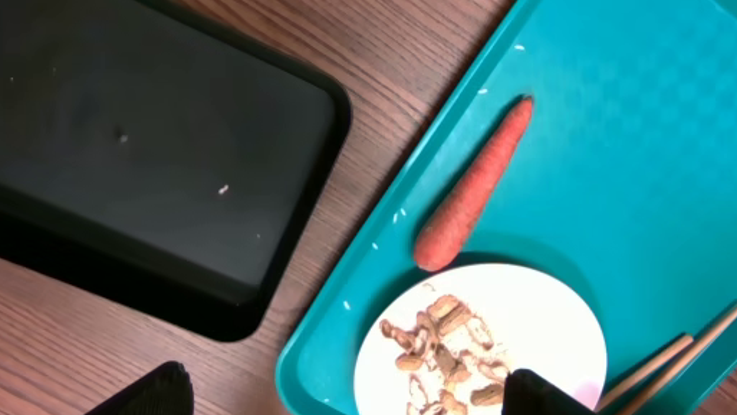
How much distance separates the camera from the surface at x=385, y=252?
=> 0.334m
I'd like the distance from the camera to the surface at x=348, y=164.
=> 0.320m
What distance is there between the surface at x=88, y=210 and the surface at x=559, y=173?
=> 0.327m
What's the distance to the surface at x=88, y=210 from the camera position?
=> 0.314m
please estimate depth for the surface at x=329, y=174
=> 0.314m
